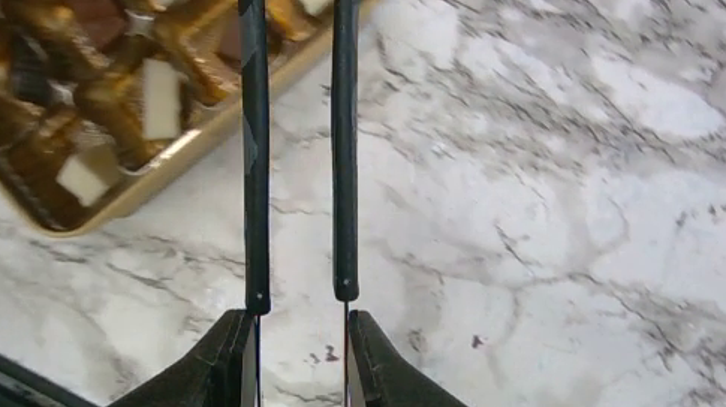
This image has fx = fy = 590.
1. If the robot grabbed at the view's centre and missed the tray at pixel <27, 29>, which way should the next attempt move, left or right?
A) right B) left
B) left
2. To drag the tray at pixel <27, 29> away from the centre of the photo, which way should it be pulled, left or right?
A) right B) left
B) left
